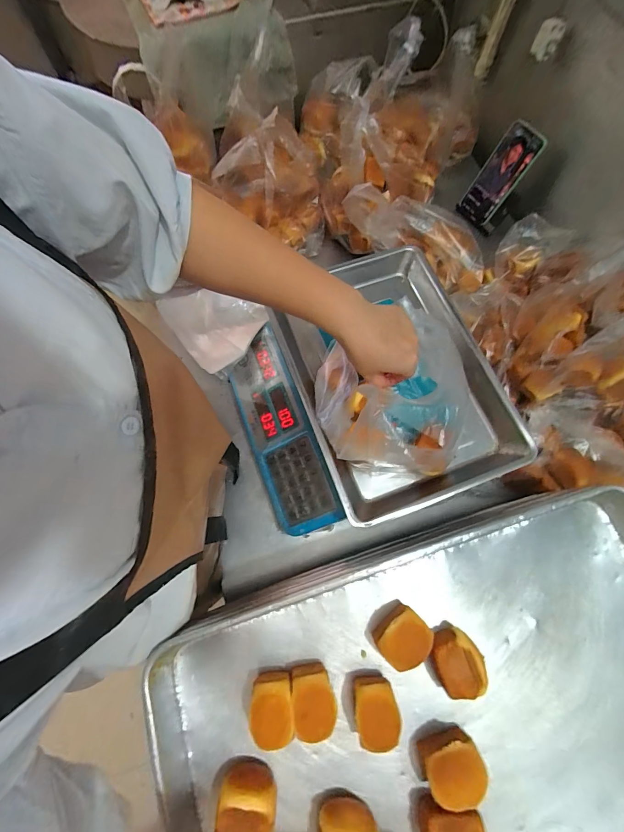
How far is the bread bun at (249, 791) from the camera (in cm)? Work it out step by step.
Edge pixels: (245, 758), (245, 831)
True size ≈ 7.3 cm
Size in pixels = 831 - 758 = 73 px
Focal length ≈ 340 px
Distance from the camera = focal length × true size / size in pixels = 340 × 7.3 / 73 = 34.0 cm
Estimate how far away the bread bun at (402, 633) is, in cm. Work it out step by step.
Edge pixels: (382, 618), (425, 662)
True size ≈ 6.9 cm
Size in pixels = √((425 - 382)² + (662 - 618)²) = 62 px
Distance from the camera = focal length × true size / size in pixels = 340 × 6.9 / 62 = 37.8 cm
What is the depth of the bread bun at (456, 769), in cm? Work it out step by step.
Edge pixels: (440, 728), (467, 811)
True size ≈ 9.1 cm
Size in pixels = √((467 - 440)² + (811 - 728)²) = 87 px
Distance from the camera = focal length × true size / size in pixels = 340 × 9.1 / 87 = 35.6 cm
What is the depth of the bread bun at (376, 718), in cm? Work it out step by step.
Edge pixels: (375, 674), (380, 753)
True size ≈ 8.6 cm
Size in pixels = √((380 - 375)² + (753 - 674)²) = 79 px
Distance from the camera = focal length × true size / size in pixels = 340 × 8.6 / 79 = 37.0 cm
